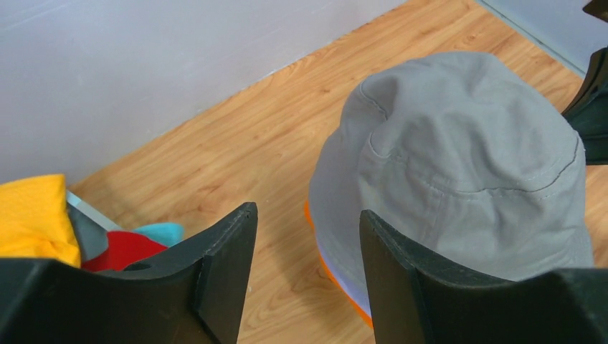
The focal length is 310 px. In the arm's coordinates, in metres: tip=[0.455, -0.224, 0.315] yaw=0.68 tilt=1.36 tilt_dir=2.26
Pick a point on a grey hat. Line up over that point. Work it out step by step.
Grey hat: at (459, 165)
Spot straight below the gripper: (318, 292)
Error right in the image ~ 0.087 m
Error up in the image ~ 0.039 m
Image right, in the arm's axes = (cos(yaw), sin(yaw)) = (cos(0.68), sin(0.68)) = (0.778, 0.629)
Image up, in the arm's axes = (-sin(yaw), cos(yaw)) = (-0.629, 0.778)
Move = error right * image right + error up * image up = 0.087 * (0.778, 0.629) + 0.039 * (-0.629, 0.778) = (0.043, 0.085) m
Target = tip + move = (0.455, -0.224) + (0.043, 0.085) = (0.498, -0.139) m
Length of the move = sqrt(0.043**2 + 0.085**2) = 0.095 m
Lined up to begin with (within 0.02 m)? 0.095 >= 0.02, so no
